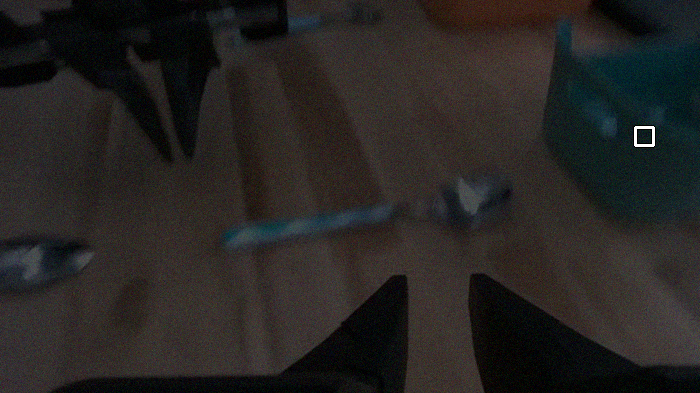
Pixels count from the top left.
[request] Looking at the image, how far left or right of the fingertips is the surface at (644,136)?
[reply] 11.6 cm right.
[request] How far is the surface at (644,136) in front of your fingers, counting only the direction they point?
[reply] 11.8 cm.
